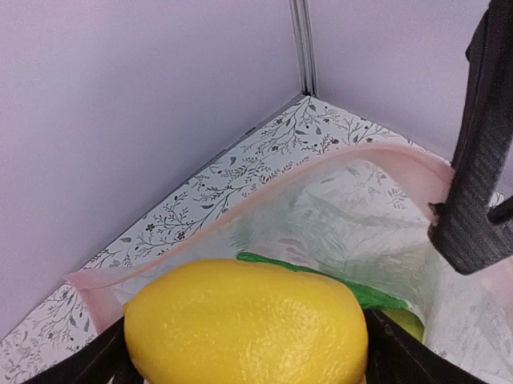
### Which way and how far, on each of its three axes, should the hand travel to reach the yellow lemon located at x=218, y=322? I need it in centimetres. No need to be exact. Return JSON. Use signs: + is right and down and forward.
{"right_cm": -1, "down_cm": -3, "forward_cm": -2}

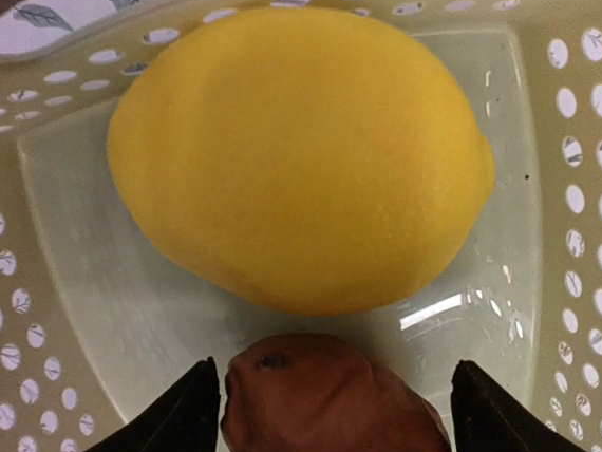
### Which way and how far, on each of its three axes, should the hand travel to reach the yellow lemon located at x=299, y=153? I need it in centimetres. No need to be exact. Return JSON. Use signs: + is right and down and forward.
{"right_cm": -1, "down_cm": -7, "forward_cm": -1}

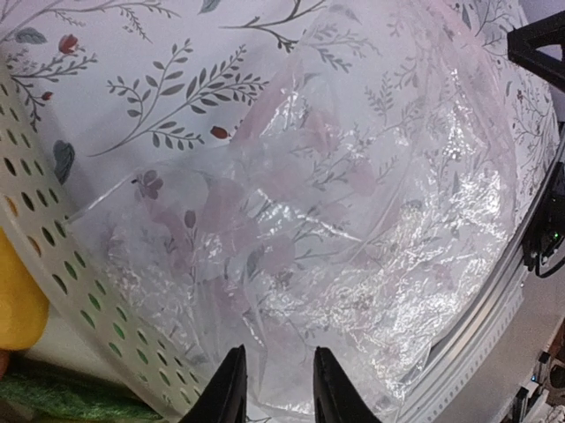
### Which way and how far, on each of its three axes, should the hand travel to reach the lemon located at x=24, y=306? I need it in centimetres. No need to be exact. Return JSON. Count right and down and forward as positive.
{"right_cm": -10, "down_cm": -2, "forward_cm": -1}

